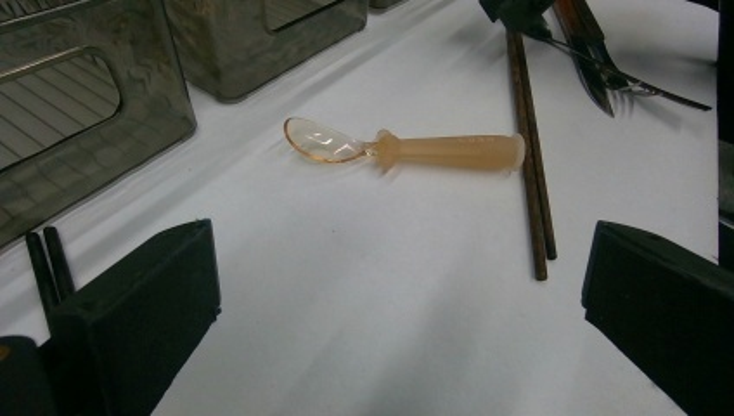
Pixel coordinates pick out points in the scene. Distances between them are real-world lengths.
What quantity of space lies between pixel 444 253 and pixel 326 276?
5.6cm

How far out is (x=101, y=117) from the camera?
0.666 ft

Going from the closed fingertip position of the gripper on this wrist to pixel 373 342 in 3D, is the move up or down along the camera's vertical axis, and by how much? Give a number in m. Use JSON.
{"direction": "down", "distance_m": 0.044}

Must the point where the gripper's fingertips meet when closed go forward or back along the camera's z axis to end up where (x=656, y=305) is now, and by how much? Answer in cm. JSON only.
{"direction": "back", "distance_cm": 4.6}

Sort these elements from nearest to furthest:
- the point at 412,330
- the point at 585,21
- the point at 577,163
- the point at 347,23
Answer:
1. the point at 412,330
2. the point at 577,163
3. the point at 347,23
4. the point at 585,21

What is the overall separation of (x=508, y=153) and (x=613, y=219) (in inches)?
2.61

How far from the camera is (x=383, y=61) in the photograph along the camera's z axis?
0.278 metres

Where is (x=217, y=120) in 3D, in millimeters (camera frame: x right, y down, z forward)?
(-86, -51, 215)

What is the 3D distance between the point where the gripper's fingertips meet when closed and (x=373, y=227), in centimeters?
6.7

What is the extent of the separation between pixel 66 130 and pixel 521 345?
0.793ft

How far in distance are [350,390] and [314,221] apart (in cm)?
7.7

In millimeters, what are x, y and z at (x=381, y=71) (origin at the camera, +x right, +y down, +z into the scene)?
(10, -97, 268)

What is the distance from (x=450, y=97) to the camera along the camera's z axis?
0.257 meters

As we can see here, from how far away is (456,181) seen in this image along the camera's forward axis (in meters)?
0.207

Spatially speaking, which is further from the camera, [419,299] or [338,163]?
[338,163]

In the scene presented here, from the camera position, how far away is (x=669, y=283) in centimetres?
6.5

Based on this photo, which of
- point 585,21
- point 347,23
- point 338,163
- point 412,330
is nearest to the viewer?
point 412,330

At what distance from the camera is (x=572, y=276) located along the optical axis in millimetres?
176

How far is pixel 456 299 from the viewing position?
16.2 centimetres

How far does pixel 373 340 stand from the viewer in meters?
0.146

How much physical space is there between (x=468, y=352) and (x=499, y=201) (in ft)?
0.284

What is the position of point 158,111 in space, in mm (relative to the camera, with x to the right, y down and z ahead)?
(-100, -46, 179)

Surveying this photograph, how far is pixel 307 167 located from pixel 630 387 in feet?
0.566

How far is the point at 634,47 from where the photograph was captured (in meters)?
0.342

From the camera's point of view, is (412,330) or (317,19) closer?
(412,330)

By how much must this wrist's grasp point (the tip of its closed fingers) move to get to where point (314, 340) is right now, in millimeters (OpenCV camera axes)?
(-30, 43, 30)
